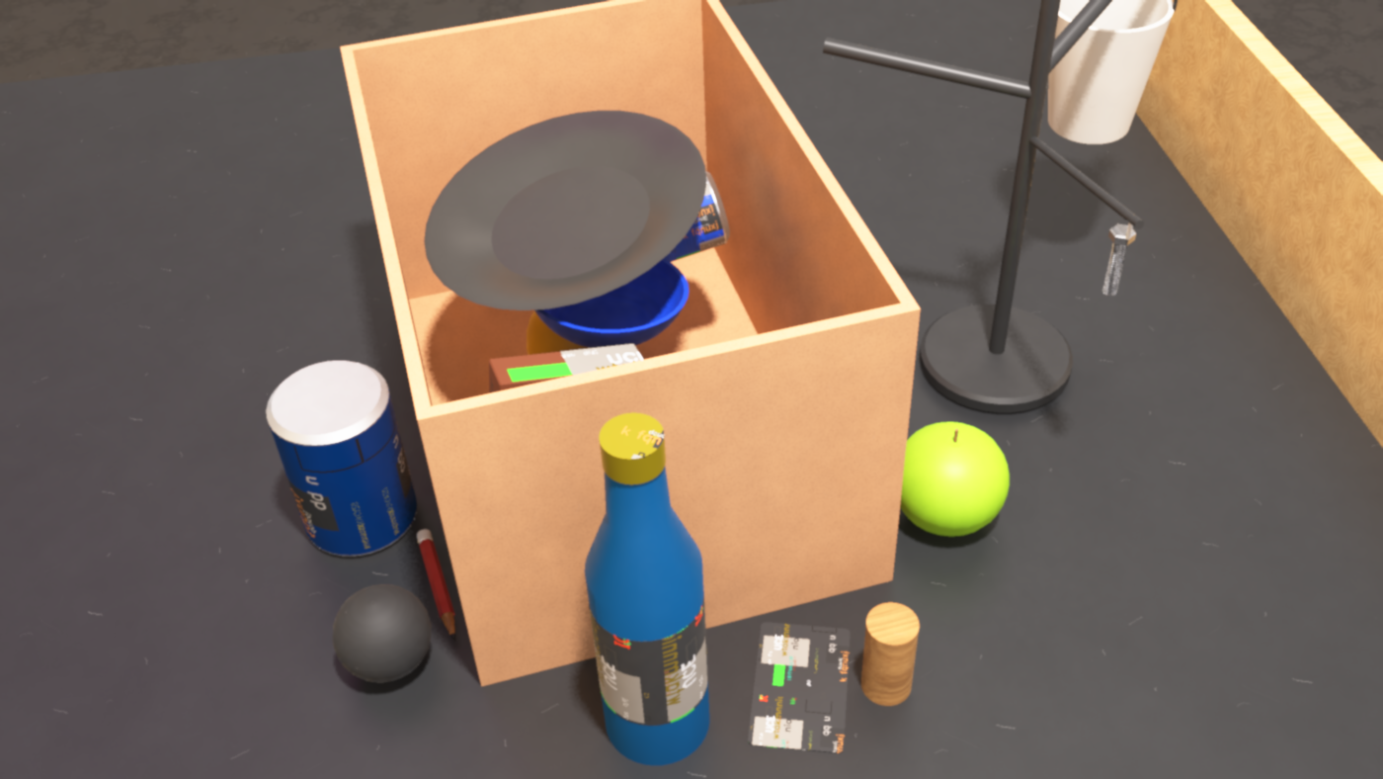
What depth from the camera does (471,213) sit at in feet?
2.97

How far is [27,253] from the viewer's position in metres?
1.14

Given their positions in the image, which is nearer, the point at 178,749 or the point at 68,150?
the point at 178,749

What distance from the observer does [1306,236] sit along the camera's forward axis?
1.07m

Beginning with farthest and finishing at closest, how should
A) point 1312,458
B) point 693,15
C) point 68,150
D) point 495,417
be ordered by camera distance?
point 68,150, point 693,15, point 1312,458, point 495,417

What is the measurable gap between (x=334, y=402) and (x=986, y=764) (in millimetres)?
435

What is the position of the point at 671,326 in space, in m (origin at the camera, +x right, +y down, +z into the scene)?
(-0.015, -0.047, 1.036)

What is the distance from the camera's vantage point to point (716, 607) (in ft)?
2.70

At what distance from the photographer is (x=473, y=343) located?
3.378ft

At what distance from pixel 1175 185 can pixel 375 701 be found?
2.536 feet

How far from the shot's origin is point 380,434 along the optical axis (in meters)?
0.83

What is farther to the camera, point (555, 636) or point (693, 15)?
point (693, 15)

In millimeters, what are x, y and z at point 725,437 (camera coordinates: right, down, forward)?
(18, 25, 726)

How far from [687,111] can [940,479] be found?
363 millimetres

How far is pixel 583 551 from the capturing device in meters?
0.75

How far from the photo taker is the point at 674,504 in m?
0.75

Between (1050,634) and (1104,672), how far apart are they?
3.9 cm
